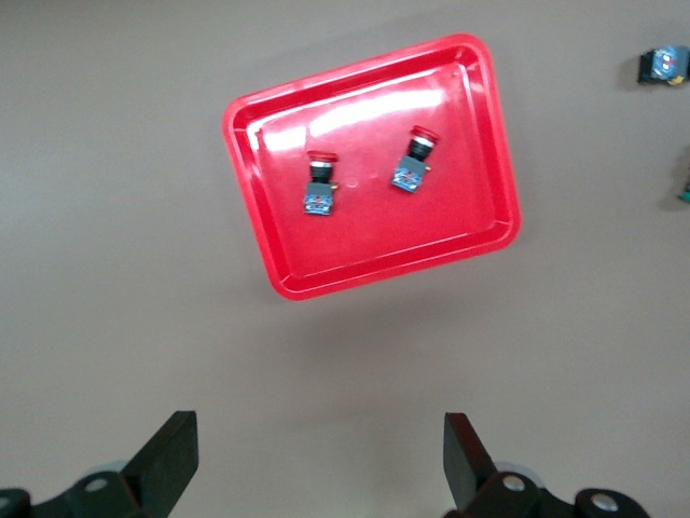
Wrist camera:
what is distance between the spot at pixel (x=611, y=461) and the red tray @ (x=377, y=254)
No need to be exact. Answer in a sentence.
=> The distance separating the spot at pixel (x=611, y=461) and the red tray @ (x=377, y=254) is roughly 48 cm.
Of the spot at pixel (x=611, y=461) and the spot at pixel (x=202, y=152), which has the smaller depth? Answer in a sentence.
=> Between the spot at pixel (x=611, y=461) and the spot at pixel (x=202, y=152), the one more in the foreground is the spot at pixel (x=202, y=152).
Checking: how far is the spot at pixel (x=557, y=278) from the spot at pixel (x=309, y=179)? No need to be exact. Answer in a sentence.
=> Between the spot at pixel (x=557, y=278) and the spot at pixel (x=309, y=179), the distance is 36 cm.
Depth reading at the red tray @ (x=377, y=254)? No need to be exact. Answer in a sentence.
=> The camera is separated from the red tray @ (x=377, y=254) by 57 cm.
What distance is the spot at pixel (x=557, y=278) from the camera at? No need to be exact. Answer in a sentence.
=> The distance from the camera to the spot at pixel (x=557, y=278) is 57 cm.
